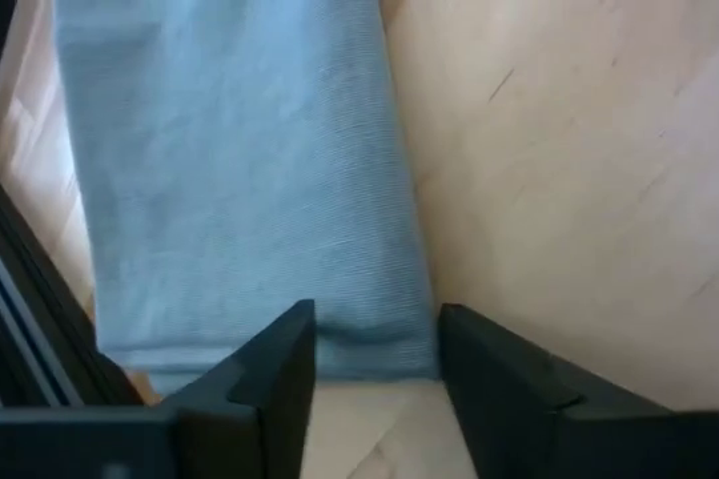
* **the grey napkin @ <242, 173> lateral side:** left
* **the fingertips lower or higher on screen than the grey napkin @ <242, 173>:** lower
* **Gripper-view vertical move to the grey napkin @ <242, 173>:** up
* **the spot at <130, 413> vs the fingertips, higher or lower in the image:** lower
